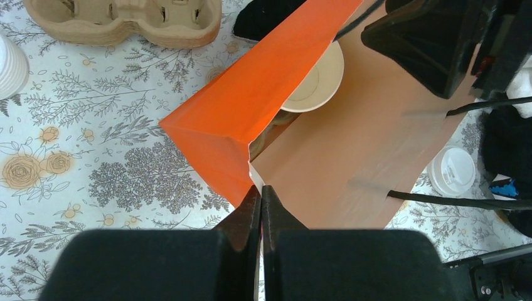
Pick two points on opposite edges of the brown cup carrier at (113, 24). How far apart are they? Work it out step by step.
Physical size ≈ 19.9 cm
Edge pixels: (38, 24), (219, 24)
Size in pixels = 219 - 38 = 181 px
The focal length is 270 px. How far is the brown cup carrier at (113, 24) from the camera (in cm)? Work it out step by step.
Depth = focal length * physical size / size in pixels = 270 * 19.9 / 181 = 29.7 cm
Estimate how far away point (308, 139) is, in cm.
32.7
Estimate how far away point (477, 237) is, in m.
0.478
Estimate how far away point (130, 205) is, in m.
0.360
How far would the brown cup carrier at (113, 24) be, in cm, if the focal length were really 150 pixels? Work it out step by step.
Depth = focal length * physical size / size in pixels = 150 * 19.9 / 181 = 16.5 cm
